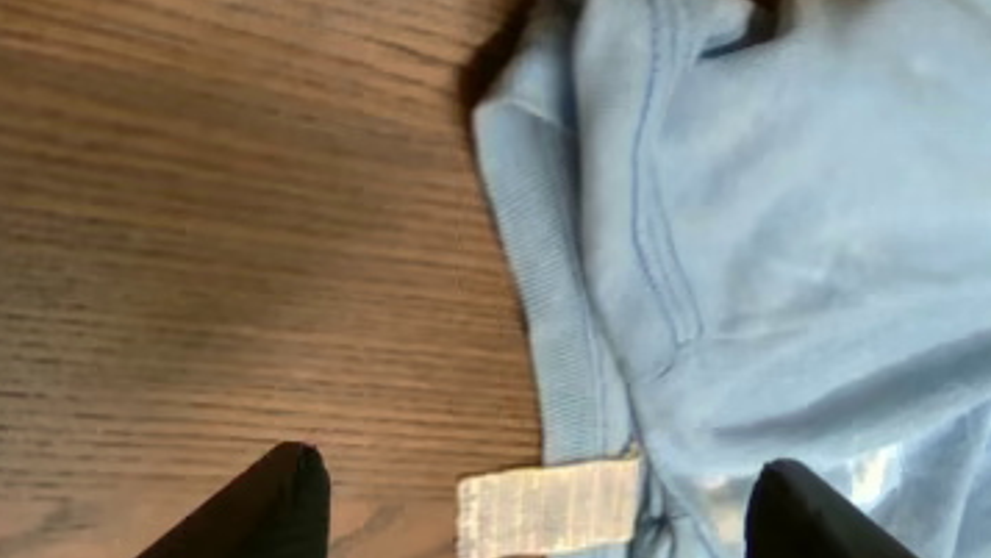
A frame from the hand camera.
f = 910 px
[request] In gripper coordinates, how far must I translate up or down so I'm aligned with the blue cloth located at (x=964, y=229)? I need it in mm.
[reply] 51 mm down
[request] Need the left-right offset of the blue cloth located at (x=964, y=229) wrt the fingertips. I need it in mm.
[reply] 117 mm right
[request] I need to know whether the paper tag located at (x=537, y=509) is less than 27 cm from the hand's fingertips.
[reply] yep
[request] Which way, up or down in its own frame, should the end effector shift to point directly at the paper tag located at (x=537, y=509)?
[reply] down
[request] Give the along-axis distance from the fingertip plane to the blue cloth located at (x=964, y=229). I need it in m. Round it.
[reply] approx. 0.15 m
